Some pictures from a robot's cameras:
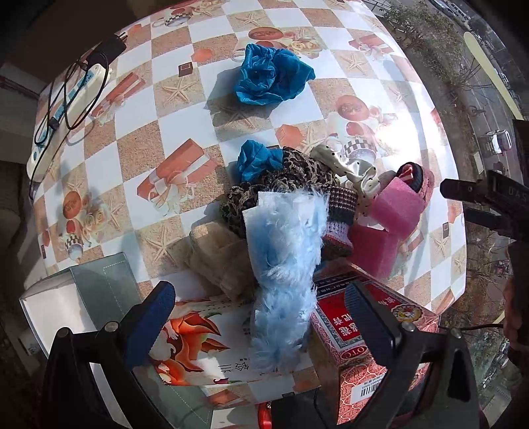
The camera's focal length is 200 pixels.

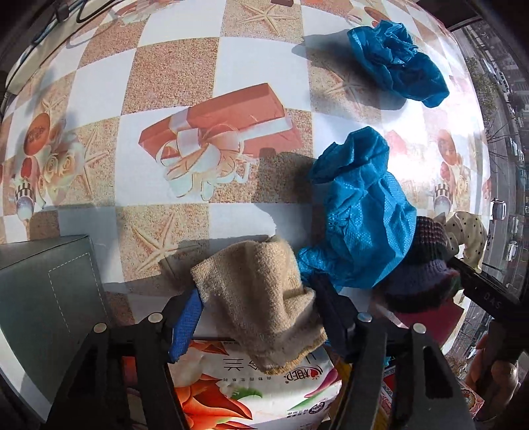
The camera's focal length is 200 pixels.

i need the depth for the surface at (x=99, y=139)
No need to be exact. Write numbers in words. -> ninety-eight millimetres
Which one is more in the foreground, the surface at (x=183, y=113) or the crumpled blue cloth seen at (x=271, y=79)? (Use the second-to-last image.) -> the crumpled blue cloth seen at (x=271, y=79)
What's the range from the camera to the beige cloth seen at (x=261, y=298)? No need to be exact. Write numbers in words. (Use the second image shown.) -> eighty-seven millimetres
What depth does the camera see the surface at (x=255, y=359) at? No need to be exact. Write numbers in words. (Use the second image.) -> ninety-two millimetres
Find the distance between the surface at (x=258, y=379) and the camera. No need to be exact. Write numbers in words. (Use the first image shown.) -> one hundred sixty-six millimetres
